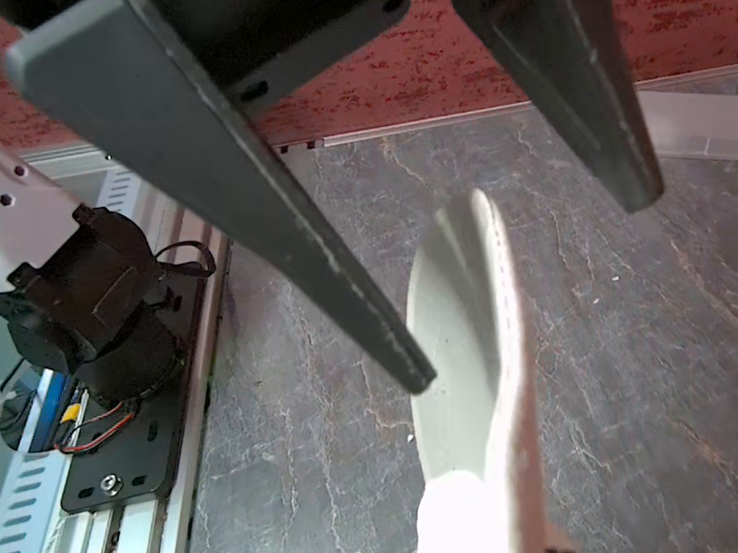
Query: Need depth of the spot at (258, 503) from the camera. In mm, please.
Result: 460 millimeters
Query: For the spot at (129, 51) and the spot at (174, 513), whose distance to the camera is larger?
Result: the spot at (174, 513)
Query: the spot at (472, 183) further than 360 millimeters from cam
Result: yes
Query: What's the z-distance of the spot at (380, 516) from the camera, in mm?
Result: 429 millimeters
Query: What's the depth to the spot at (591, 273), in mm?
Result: 500 millimeters
